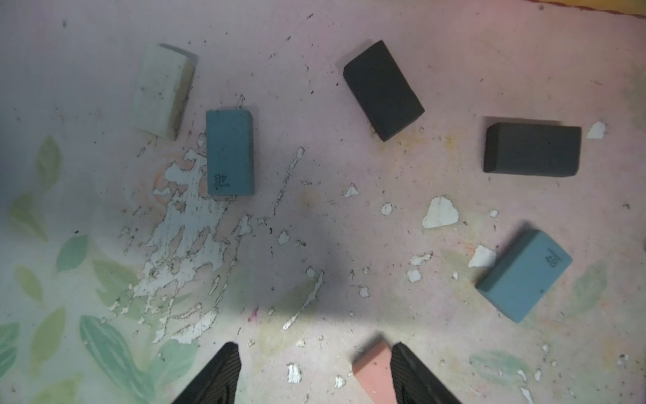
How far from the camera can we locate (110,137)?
13.6 cm

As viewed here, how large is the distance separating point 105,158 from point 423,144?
18.9 centimetres

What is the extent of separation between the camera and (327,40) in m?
0.13

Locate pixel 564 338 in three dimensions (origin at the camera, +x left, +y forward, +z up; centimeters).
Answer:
(-14.5, 13.2, -6.9)

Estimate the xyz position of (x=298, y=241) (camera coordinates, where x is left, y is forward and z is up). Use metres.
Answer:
(0.011, 0.134, -0.017)

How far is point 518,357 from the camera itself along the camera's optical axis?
0.13m

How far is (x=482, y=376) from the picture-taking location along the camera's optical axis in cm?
13.3

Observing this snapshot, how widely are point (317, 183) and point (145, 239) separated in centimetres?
10.8

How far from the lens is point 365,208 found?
0.13m

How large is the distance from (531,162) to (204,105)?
7.30 inches

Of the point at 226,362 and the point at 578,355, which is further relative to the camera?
the point at 578,355

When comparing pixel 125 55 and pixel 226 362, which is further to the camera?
pixel 125 55

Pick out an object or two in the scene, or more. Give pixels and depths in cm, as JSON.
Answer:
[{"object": "pink eraser", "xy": [372, 370], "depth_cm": 12.7}]

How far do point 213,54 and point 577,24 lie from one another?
20.8cm

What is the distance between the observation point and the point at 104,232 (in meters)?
0.14

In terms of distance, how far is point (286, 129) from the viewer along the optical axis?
0.436 feet

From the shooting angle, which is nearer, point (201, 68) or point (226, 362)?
point (226, 362)

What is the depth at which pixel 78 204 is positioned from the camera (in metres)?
0.14
